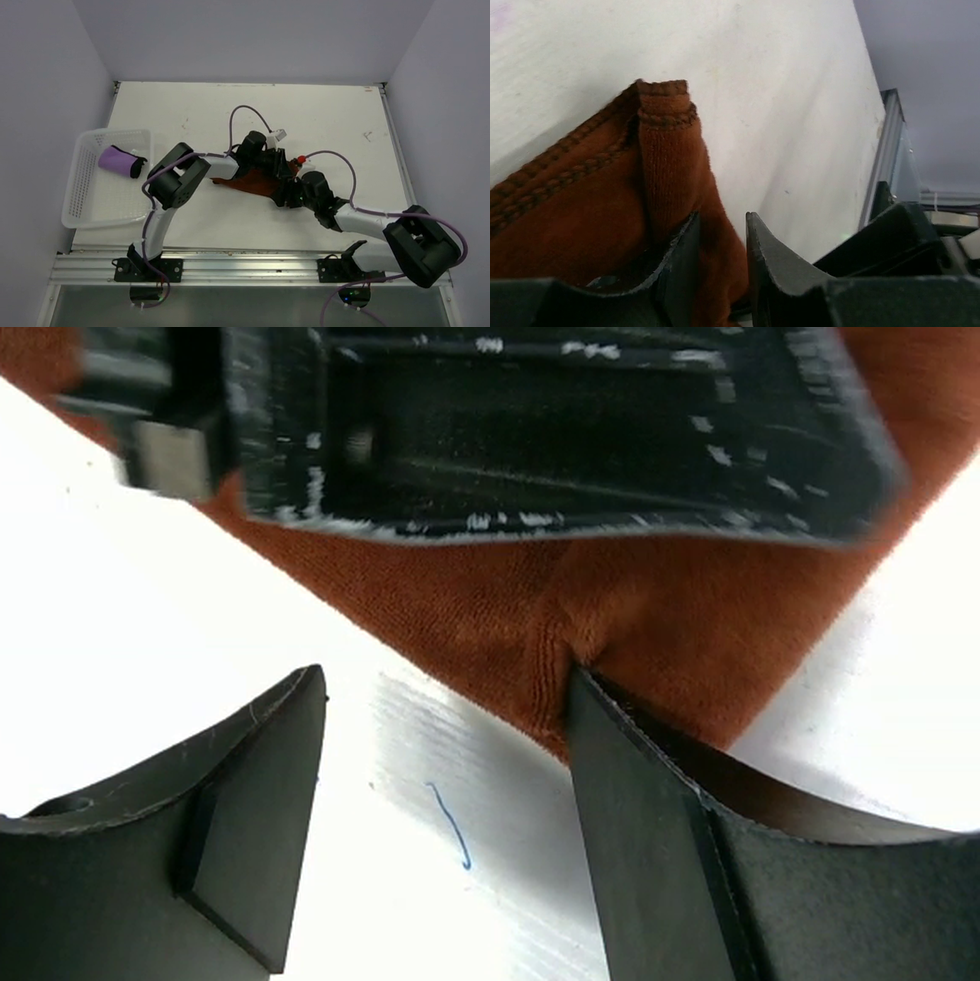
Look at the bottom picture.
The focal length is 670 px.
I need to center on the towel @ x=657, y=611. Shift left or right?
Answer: That's right.
